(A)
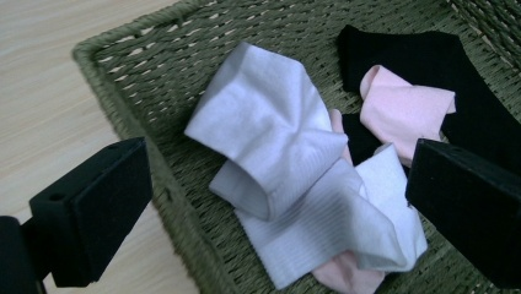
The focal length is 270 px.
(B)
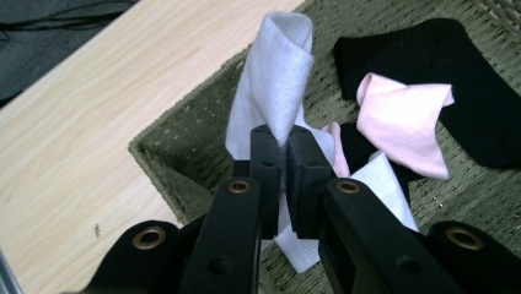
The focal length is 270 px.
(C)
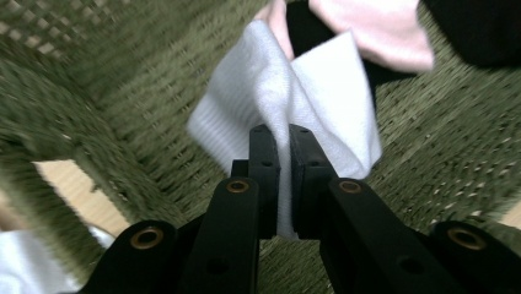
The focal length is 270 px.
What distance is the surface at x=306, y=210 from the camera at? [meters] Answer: 0.086 meters
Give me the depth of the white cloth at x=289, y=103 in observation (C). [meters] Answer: 0.117 meters
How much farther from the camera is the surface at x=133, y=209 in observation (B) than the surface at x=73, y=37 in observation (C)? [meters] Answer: 0.127 meters
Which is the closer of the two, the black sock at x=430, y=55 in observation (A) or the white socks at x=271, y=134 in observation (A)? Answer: the white socks
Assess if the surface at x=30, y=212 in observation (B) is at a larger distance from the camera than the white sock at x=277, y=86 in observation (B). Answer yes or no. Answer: yes
